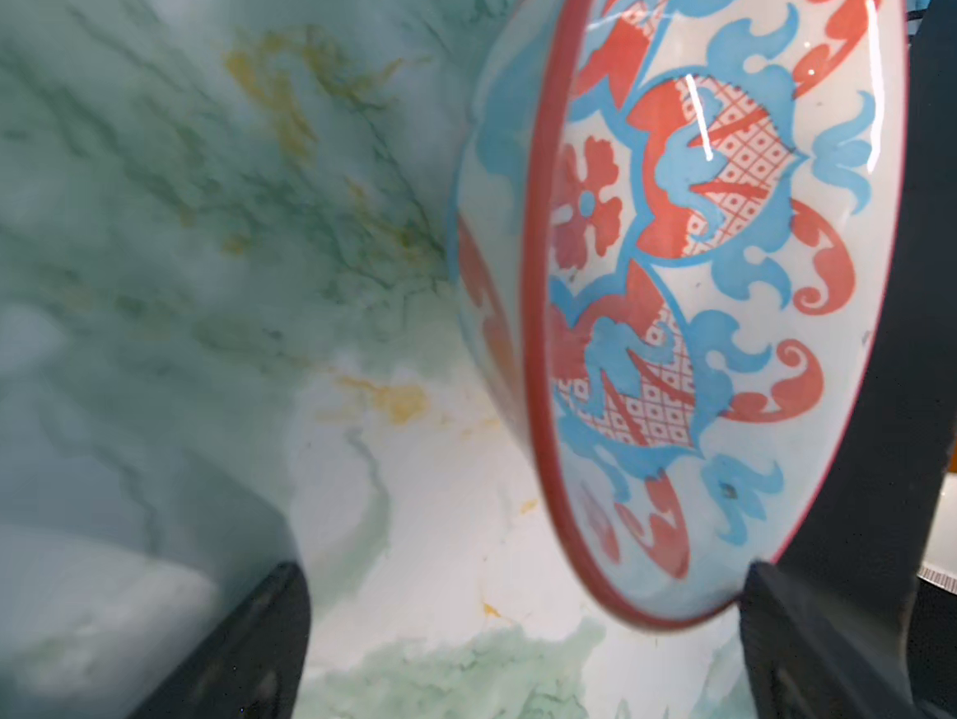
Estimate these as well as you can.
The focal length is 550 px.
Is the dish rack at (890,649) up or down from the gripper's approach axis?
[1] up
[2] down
2
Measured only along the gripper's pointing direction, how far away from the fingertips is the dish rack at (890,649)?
0.019 m
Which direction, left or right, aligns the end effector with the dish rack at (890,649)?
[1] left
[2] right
2
